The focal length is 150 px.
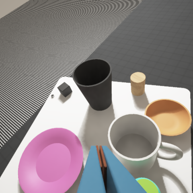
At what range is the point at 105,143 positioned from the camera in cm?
34.2

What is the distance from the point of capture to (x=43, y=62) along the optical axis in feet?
7.374

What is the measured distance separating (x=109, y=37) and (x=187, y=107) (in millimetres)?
385

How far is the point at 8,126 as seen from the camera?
163.8 centimetres

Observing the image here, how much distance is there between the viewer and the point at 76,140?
339 millimetres

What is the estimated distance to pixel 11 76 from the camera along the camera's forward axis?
2202 mm

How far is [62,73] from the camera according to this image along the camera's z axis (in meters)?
2.001

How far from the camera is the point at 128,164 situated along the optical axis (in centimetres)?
24.9

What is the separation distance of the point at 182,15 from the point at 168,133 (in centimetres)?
49.8

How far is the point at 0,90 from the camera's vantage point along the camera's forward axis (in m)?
2.054

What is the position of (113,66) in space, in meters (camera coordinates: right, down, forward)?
(0.053, -0.096, 0.492)

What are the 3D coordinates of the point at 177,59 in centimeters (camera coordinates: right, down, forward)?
(23.6, -10.7, 45.3)

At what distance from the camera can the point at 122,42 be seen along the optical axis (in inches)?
22.08

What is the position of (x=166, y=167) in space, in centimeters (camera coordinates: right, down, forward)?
(13.1, 13.2, 29.1)

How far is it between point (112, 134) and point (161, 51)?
0.342 metres

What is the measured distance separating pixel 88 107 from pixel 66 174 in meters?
0.170

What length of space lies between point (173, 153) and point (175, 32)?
1.374 feet
